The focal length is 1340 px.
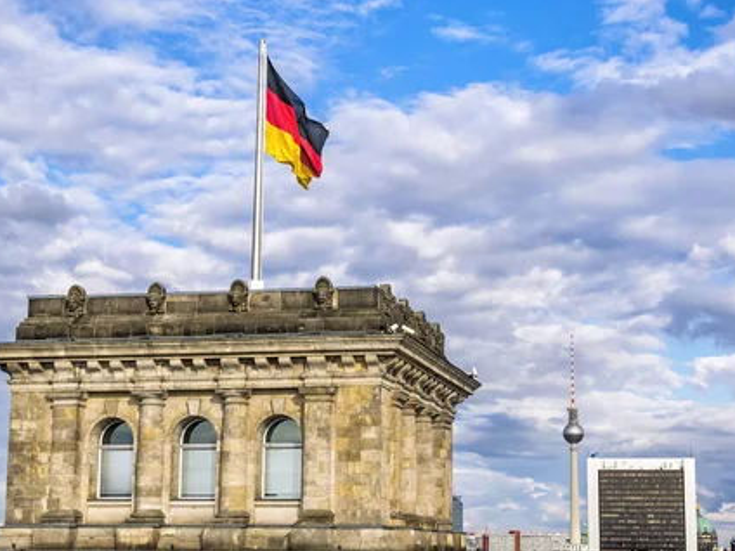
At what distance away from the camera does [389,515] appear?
1715 inches

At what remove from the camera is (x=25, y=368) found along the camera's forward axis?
46.1 m

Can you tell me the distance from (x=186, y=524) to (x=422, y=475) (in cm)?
1026

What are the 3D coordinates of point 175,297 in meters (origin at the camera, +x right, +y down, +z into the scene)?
(-6.58, 0.75, 46.10)

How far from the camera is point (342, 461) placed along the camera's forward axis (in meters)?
43.1

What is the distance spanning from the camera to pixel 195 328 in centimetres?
4505

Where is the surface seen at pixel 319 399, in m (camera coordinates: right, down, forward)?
(-1.54, 4.00, 43.24)

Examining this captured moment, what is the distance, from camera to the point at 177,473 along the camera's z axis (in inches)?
1765

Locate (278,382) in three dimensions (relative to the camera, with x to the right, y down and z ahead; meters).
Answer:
(-2.92, 3.49, 43.80)

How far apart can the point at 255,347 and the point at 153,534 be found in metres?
7.13

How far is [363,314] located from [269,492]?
6652mm

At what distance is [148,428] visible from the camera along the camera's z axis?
146ft

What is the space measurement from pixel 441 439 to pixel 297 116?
45.0 feet

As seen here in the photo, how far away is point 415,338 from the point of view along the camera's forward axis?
45088 mm

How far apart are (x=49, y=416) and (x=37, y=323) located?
333 centimetres

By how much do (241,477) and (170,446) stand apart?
2782 millimetres

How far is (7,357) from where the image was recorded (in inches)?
1814

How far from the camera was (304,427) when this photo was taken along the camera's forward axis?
43369 mm
